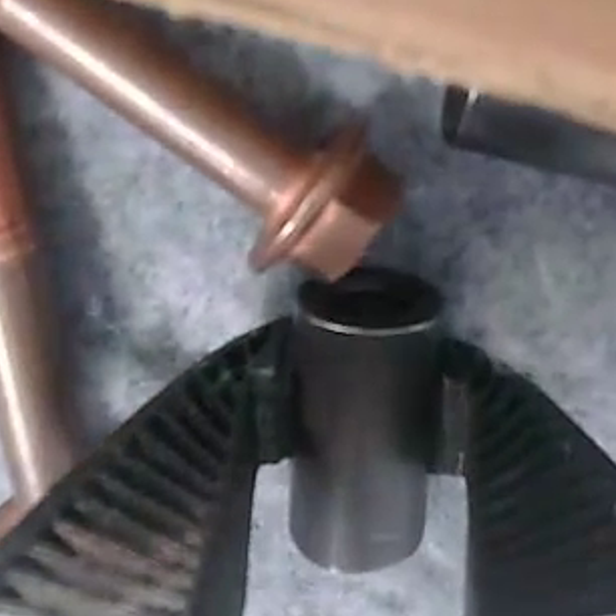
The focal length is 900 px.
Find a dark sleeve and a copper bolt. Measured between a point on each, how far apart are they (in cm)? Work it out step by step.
Dark sleeve: pixel (359, 447), depth ~ 10.8 cm
Copper bolt: pixel (135, 91), depth ~ 9.2 cm
Difference in the image plane ~ 4.6 cm
Depth difference = 10.8 - 9.2 = 1.6 cm
Total distance = sqrt(difference in the image plane**2 + depth difference**2) = sqrt(4.6**2 + 1.6**2) = 4.9 cm
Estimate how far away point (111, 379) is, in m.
0.12
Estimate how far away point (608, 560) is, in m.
0.09
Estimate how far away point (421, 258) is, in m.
0.11
